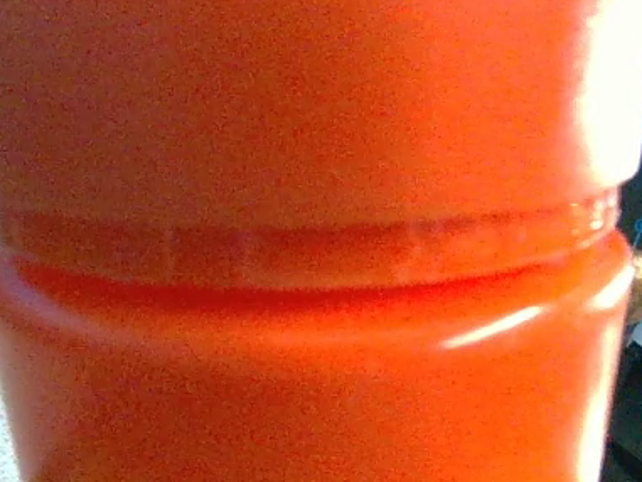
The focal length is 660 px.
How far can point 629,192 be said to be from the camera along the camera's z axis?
0.686m

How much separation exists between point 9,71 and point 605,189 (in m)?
0.046

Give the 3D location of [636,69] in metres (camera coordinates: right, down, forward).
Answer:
(0.024, -0.013, 0.052)

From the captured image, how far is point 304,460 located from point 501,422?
15 mm

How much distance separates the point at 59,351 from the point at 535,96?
0.126 ft

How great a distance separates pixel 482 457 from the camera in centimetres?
4.8

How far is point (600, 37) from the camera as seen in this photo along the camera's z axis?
0.158ft

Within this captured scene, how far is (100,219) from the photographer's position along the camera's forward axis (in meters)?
0.046

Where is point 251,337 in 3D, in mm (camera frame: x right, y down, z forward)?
(-5, 7, 44)

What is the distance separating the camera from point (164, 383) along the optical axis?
0.147 feet

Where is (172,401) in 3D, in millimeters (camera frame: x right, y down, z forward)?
(-10, 11, 45)

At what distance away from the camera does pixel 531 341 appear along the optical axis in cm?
4.8

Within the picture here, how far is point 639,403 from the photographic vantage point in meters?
0.392

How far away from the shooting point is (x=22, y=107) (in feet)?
0.151

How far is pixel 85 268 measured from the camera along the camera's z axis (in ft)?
0.158

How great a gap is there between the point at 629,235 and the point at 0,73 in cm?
74.3

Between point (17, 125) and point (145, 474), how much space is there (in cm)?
2.7

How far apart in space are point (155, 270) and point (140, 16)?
1.7 centimetres
